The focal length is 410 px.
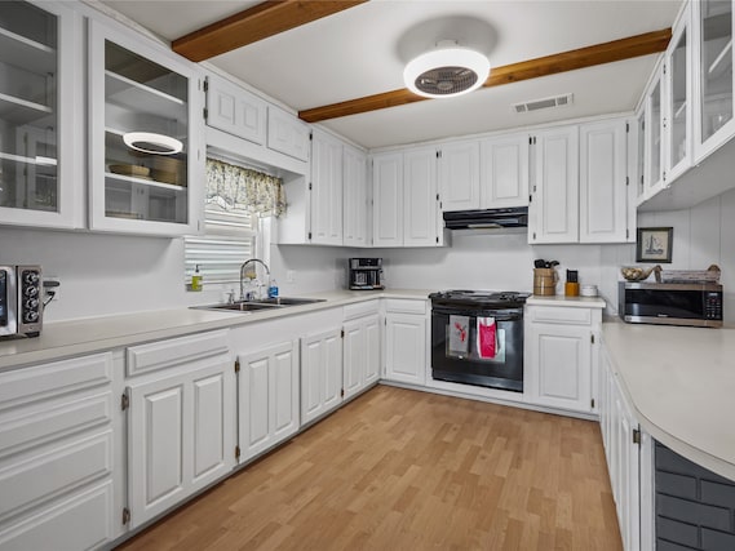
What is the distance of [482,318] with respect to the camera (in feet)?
10.8

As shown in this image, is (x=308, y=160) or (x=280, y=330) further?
(x=308, y=160)

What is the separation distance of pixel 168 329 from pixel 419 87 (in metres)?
1.83

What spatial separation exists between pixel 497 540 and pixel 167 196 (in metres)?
2.31

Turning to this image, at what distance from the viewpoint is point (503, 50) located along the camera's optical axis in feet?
7.54

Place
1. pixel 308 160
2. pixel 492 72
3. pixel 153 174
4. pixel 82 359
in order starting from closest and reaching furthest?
1. pixel 82 359
2. pixel 153 174
3. pixel 492 72
4. pixel 308 160

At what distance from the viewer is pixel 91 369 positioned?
60.0 inches

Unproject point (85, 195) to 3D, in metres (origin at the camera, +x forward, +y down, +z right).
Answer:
(1.81, -0.36, -1.26)

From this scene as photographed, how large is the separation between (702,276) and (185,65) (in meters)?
3.45

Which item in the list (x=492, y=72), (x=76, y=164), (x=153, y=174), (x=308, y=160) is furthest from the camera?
(x=308, y=160)

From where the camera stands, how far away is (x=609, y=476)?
2219 millimetres

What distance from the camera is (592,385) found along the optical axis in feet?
9.91

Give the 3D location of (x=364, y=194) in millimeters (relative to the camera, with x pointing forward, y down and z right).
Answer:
(4218, -845, -29)

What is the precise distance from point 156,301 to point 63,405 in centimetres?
105

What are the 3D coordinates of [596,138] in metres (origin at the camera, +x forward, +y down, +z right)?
(3.31, -1.11, 1.85)

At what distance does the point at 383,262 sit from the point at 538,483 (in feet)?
9.17

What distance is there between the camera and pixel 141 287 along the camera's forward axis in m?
2.34

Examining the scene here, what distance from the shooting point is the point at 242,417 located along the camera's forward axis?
2.23 metres

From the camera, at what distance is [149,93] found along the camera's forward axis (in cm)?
210

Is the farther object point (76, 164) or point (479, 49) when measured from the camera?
point (479, 49)

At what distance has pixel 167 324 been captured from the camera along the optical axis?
1.93 m

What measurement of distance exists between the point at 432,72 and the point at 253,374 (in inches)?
76.0

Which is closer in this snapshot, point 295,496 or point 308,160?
point 295,496
